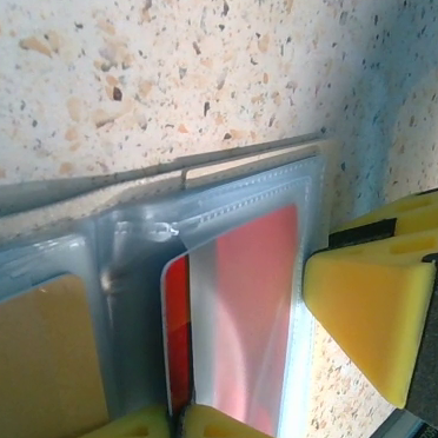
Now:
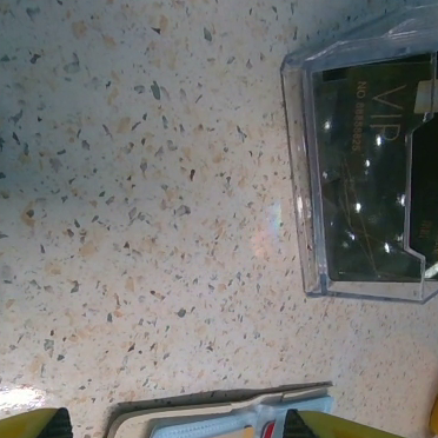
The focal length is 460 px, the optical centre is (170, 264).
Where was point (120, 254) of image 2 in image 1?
out of view
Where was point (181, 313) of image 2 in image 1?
out of view
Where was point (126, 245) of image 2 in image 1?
out of view
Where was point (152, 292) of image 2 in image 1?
out of view
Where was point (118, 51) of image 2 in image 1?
out of view
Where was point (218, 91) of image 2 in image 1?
out of view
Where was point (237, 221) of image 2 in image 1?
out of view
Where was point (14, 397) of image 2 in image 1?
out of view
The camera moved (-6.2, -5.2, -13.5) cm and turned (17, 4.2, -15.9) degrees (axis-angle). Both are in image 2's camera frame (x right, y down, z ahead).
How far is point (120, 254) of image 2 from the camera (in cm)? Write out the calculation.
Same point in image 1: out of view, so can't triangulate
Depth: about 13.9 cm
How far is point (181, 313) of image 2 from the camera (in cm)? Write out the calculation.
Same point in image 1: out of view, so can't triangulate
Depth: about 16.3 cm
